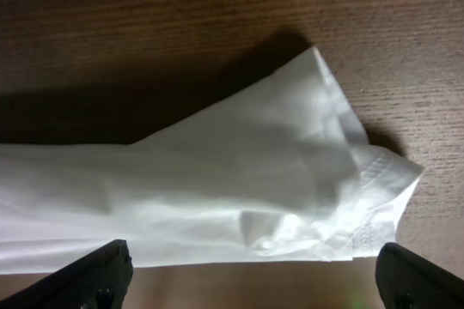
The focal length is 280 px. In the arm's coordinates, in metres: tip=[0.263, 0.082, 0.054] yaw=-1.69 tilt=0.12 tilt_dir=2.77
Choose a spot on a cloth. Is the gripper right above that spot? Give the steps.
Cloth: at (260, 184)
Spot straight below the gripper: (256, 180)
Gap right in the image ≈ 0.002 m
Gap up in the image ≈ -0.002 m
Image right, in the arm's axes = (cos(yaw), sin(yaw)) = (cos(-1.69), sin(-1.69)) = (-0.119, -0.993)
Image up, in the arm's axes = (-sin(yaw), cos(yaw)) = (0.993, -0.119)
Move = gap right · image right + gap up · image up = 0.002 · (-0.119, -0.993) + (-0.002) · (0.993, -0.119) = (-0.002, -0.002) m
Target = tip + move = (0.263, 0.082) + (-0.002, -0.002) = (0.261, 0.080) m
Distance to move = √((-0.002)² + (-0.002)²) = 0.003 m
Lined up (within 0.02 m)? 0.003 < 0.02, so yes
